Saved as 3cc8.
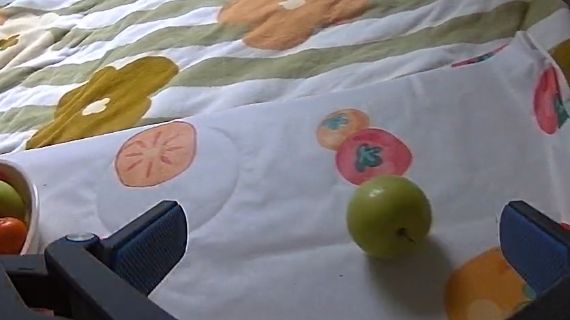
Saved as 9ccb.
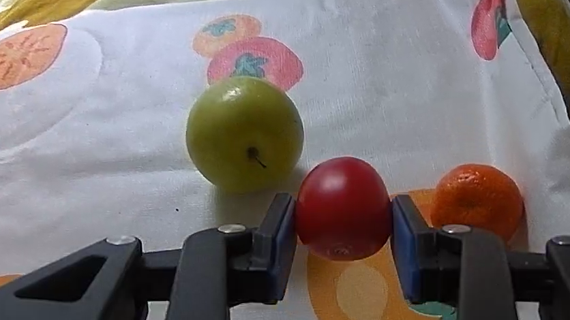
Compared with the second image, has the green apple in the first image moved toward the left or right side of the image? right
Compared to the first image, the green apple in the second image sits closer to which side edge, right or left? left
